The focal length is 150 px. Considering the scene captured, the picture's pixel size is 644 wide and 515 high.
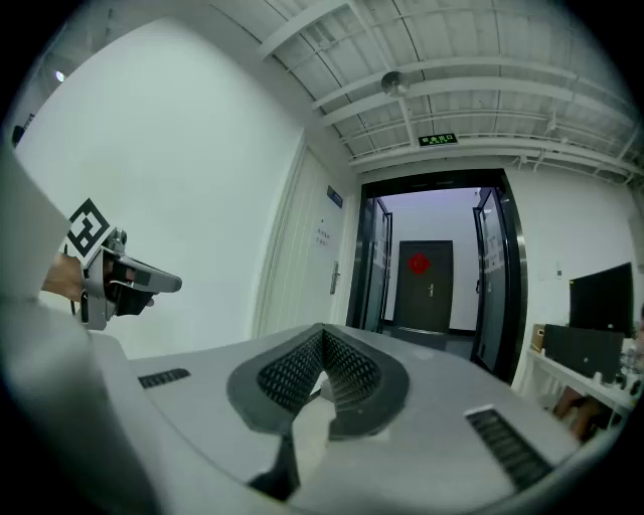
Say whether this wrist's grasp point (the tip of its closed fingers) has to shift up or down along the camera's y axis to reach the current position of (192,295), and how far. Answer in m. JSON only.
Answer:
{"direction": "down", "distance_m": 0.129}

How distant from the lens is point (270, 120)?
0.77m

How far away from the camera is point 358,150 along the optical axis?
1542 millimetres

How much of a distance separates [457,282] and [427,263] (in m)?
0.78

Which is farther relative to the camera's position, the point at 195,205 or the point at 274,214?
the point at 274,214

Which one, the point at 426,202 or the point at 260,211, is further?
the point at 426,202

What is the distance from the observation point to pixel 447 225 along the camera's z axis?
2.93 metres

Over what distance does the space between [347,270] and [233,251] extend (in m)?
1.13

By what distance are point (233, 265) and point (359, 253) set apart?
1.29m

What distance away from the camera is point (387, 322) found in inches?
124.05

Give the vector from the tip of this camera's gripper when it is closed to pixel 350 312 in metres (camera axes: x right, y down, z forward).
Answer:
(0.284, 0.583, 1.432)

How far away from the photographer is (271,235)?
2.738 ft

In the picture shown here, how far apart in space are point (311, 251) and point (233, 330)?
0.73 metres

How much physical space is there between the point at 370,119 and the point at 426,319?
356.6 cm

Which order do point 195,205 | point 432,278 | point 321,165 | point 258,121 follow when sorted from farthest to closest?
point 432,278 > point 321,165 > point 258,121 > point 195,205

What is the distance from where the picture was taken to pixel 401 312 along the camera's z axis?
9.986 feet

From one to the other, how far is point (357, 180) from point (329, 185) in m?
0.62

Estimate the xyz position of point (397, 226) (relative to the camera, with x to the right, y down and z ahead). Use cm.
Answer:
(188.6, -66.9, 364.4)

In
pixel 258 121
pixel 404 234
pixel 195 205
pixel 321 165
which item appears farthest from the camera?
pixel 404 234

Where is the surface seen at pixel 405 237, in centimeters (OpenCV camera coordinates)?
(198.0, -36.7, 346.7)

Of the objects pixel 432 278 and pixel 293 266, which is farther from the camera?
pixel 432 278

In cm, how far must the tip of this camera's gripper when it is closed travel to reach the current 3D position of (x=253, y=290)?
76.1

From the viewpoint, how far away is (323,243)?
126.9 cm

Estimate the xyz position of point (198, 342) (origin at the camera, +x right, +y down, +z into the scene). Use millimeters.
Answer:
(-570, 407, 507)

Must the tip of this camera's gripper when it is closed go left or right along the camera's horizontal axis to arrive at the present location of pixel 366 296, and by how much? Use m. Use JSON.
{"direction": "right", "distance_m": 0.484}

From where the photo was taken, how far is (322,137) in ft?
3.94

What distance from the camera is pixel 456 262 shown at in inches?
104.38
